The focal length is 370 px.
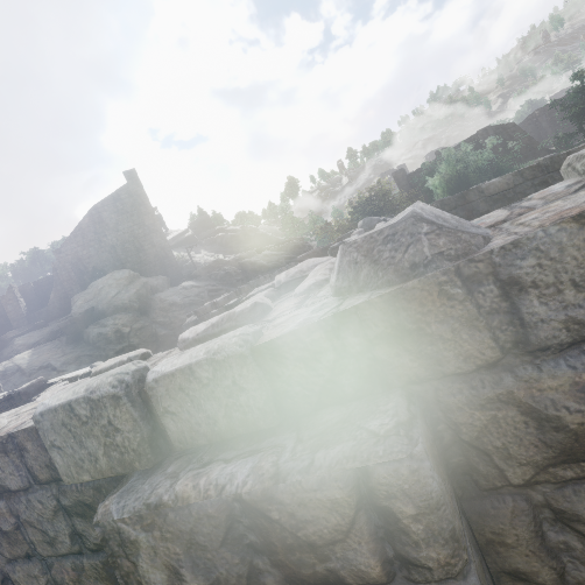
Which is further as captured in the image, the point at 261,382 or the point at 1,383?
the point at 1,383

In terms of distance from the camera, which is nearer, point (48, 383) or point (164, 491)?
point (164, 491)

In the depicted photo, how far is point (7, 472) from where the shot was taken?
2088 mm

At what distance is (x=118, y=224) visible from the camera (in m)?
37.0

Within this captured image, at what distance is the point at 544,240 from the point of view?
105 cm

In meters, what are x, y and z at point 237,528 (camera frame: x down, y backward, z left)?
(0.75, -1.23, 0.18)

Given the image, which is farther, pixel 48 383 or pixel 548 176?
pixel 48 383

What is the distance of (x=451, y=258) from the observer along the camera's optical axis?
3.85 feet

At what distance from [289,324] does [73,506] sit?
5.18ft

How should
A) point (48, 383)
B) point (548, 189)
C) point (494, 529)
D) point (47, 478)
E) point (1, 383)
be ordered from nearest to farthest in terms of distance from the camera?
point (494, 529)
point (548, 189)
point (47, 478)
point (48, 383)
point (1, 383)

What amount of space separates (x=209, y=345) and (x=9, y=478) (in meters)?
1.61

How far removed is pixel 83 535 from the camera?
2.01 meters

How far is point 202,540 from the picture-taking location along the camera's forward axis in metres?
1.29

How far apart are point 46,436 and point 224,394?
39.6 inches

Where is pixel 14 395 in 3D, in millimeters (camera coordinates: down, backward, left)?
(2557, -9186, 6960)

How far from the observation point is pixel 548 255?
3.46 feet

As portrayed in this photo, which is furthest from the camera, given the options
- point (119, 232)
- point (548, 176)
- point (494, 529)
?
point (119, 232)

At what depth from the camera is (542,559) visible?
129cm

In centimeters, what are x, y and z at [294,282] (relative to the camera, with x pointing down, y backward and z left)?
(-8, -271, -1)

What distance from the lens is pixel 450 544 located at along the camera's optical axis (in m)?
1.04

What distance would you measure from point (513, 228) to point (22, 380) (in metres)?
32.7

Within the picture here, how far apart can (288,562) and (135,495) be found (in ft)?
2.01

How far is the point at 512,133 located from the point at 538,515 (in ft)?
145
